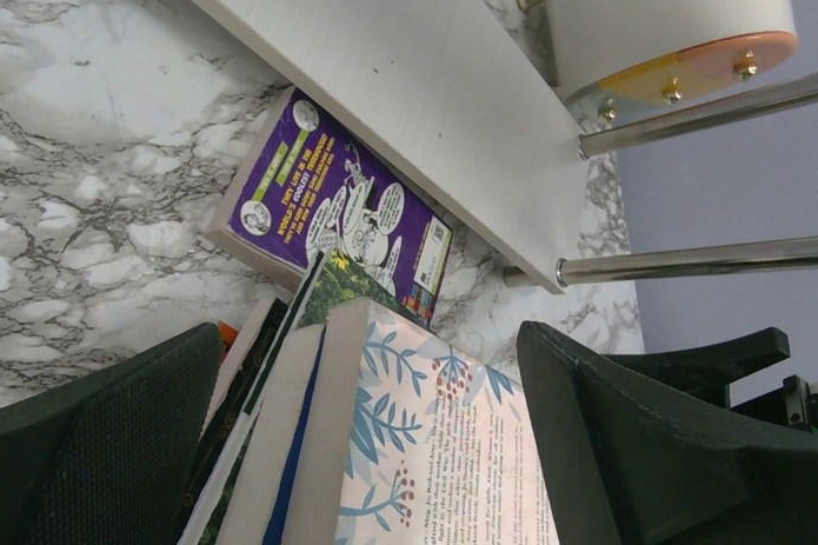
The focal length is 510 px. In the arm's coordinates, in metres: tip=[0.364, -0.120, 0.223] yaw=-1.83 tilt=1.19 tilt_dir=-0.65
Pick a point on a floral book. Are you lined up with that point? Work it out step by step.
Floral book: at (418, 469)
Going straight down, the gripper lands at: (134, 342)
Gap right in the picture ~ 0.046 m
Gap up in the picture ~ -0.049 m
Picture right, in the arm's axes = (cos(yaw), sin(yaw)) = (cos(-1.83), sin(-1.83)) = (-0.256, -0.967)
Picture up, in the arm's axes = (-sin(yaw), cos(yaw)) = (0.967, -0.256)
Move = gap right * picture right + gap up * picture up = 0.046 * (-0.256, -0.967) + (-0.049) * (0.967, -0.256) = (-0.059, -0.032) m
Goal = tip + move = (0.364, -0.120) + (-0.059, -0.032) = (0.305, -0.152) m
Length of the move = sqrt((-0.059)**2 + (-0.032)**2) = 0.067 m
Lined up (within 0.02 m)? 0.067 >= 0.02, so no
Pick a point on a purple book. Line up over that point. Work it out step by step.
Purple book: at (317, 198)
Going straight down, the gripper lands at: (134, 342)
Gap right in the picture ~ 0.108 m
Gap up in the picture ~ 0.103 m
Picture right, in the arm's axes = (cos(yaw), sin(yaw)) = (cos(-1.83), sin(-1.83)) = (-0.256, -0.967)
Picture up, in the arm's axes = (-sin(yaw), cos(yaw)) = (0.967, -0.256)
Move = gap right * picture right + gap up * picture up = 0.108 * (-0.256, -0.967) + 0.103 * (0.967, -0.256) = (0.072, -0.131) m
Goal = tip + move = (0.364, -0.120) + (0.072, -0.131) = (0.436, -0.251) m
Length of the move = sqrt(0.072**2 + (-0.131)**2) = 0.149 m
Lined up already (within 0.02 m)? 0.149 >= 0.02, so no
